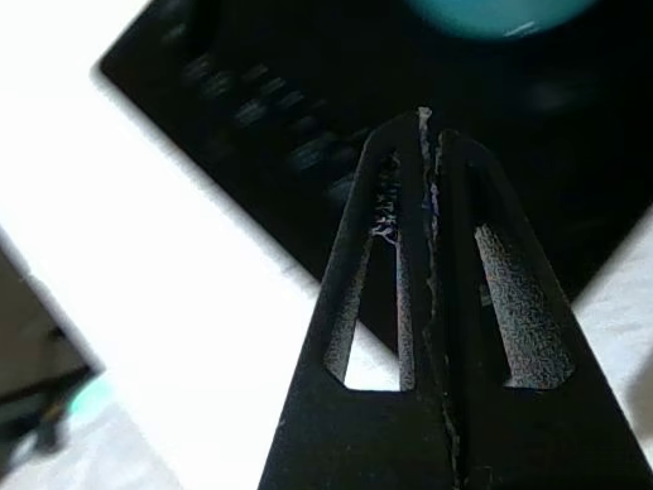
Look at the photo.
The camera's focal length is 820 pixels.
Report the depth value at the spot at pixel x=83, y=267.
Options: 72.8 centimeters | 44.0 centimeters
Answer:
44.0 centimeters
what depth is the spot at pixel x=322, y=106 at
Options: 60.2 centimeters | 26.7 centimeters | 40.1 centimeters | 90.5 centimeters
Answer:
40.1 centimeters
the spot at pixel x=95, y=78 vs the spot at pixel x=440, y=76, which is further away
Options: the spot at pixel x=95, y=78 | the spot at pixel x=440, y=76
Answer:
the spot at pixel x=95, y=78
Based on this photo, what's the distance between the spot at pixel x=322, y=106 and the spot at pixel x=440, y=76?
Options: 25.3 centimeters | 2.9 centimeters | 12.3 centimeters | 6.0 centimeters
Answer:
6.0 centimeters
dist the spot at pixel x=212, y=113 to the spot at pixel x=95, y=78?
Options: 5.8 centimeters | 2.0 centimeters | 3.4 centimeters | 9.9 centimeters
Answer:
9.9 centimeters
